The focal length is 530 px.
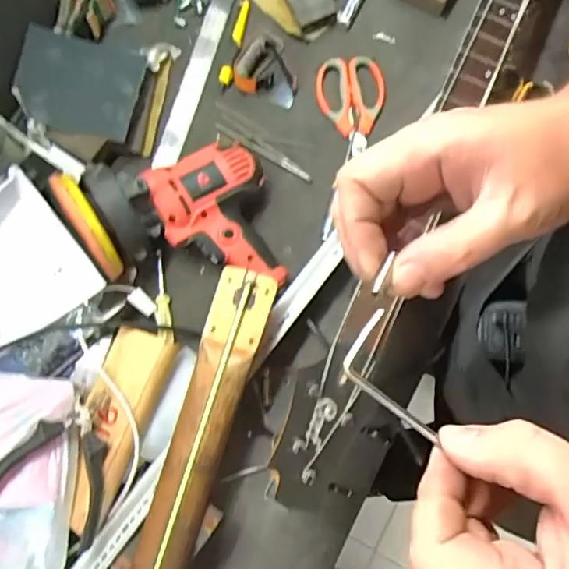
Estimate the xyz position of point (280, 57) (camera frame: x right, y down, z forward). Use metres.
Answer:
(-0.004, -0.286, 0.660)

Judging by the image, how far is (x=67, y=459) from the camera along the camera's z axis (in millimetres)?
512

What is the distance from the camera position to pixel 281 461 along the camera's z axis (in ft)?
1.604

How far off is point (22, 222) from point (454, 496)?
497mm

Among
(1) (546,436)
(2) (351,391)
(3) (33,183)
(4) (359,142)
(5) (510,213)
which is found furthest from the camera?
(4) (359,142)

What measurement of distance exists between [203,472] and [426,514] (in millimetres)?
332

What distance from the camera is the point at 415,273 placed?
0.245m

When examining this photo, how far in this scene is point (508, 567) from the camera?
0.616 ft

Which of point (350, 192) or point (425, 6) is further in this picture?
point (425, 6)

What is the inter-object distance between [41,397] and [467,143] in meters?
0.476

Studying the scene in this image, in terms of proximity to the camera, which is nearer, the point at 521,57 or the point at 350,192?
the point at 350,192

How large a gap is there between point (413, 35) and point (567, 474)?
62.2 cm

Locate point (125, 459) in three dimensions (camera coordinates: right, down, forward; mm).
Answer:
(-160, 176, 529)

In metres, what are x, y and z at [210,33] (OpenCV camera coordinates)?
(-0.151, -0.513, 1.075)

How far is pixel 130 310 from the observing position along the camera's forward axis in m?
0.591

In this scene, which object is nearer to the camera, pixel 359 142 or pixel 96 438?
pixel 96 438

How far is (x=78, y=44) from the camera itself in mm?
616

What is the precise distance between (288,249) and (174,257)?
13.4 centimetres

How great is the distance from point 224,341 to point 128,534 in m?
0.201

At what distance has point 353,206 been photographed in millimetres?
252

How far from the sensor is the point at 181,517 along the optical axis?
49.0 cm

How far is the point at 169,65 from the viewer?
66.8 centimetres

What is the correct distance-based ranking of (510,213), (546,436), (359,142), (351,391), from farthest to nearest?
(359,142), (351,391), (510,213), (546,436)
